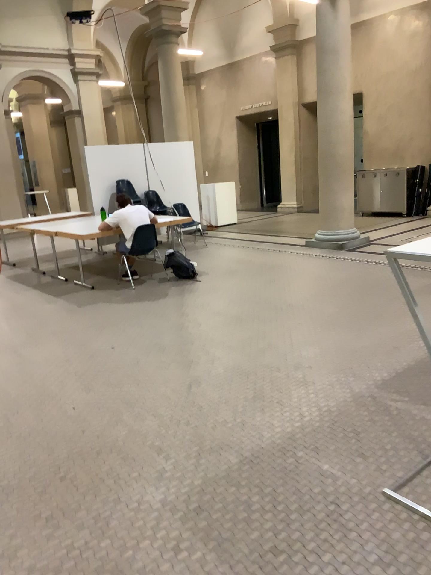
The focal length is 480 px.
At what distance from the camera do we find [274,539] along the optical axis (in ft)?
6.28

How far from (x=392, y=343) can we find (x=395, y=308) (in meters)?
0.97

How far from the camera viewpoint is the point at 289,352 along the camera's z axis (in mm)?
3740

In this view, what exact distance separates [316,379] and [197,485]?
129cm

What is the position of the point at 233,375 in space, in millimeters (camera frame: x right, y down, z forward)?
(136, 673, 3418)

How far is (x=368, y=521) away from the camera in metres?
1.95

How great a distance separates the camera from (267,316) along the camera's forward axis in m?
4.63

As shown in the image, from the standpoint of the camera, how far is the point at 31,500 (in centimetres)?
224

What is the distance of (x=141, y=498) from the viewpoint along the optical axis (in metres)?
2.20

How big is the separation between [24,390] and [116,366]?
680 mm

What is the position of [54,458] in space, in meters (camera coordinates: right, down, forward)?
(-0.86, 0.95, 2.56)

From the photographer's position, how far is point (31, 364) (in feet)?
12.8

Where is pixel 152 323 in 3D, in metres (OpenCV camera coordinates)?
(-0.61, 0.41, 4.67)

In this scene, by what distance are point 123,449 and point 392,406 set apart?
1.57 m

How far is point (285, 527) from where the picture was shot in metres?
1.97

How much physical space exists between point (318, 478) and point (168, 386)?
1.36m

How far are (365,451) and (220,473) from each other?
75 centimetres

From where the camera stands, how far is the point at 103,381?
3455mm
